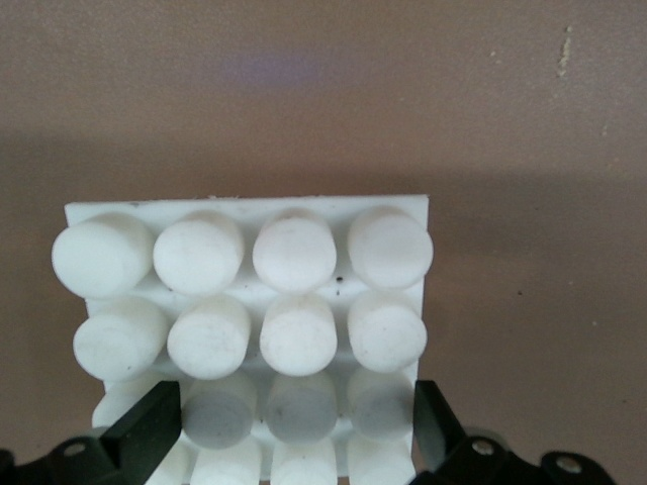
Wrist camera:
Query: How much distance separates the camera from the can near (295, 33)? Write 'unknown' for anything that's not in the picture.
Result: unknown
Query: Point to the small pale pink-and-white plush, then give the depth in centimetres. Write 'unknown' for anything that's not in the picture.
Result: unknown
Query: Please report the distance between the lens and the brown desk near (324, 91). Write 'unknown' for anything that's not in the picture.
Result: 13.2 cm
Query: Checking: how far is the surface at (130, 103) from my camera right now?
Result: 13.0 cm
